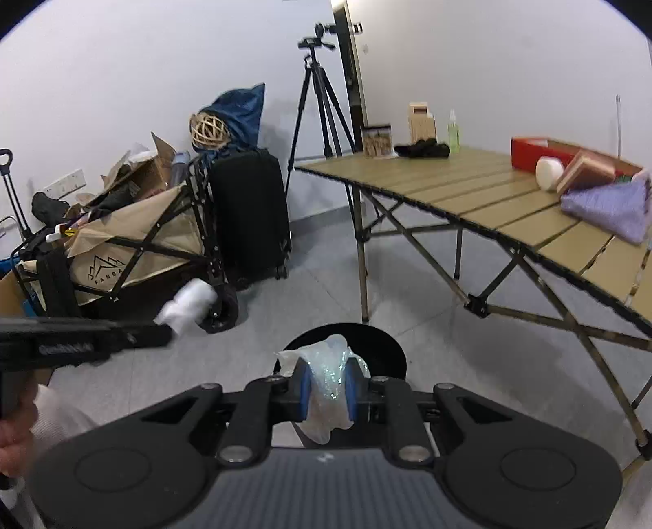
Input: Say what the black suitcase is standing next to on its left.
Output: A beige folding wagon
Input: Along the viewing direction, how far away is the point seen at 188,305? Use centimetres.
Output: 22.1 centimeters
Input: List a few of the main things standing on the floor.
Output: Folding table, tripod, black suitcase, wagon, black bin
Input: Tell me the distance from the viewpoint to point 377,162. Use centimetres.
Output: 70.5 centimeters
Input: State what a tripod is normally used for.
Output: It holds a camera or similar device steady.
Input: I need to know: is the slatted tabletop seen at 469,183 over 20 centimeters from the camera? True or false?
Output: true
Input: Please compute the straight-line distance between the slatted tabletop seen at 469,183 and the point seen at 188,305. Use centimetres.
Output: 48.9 centimeters
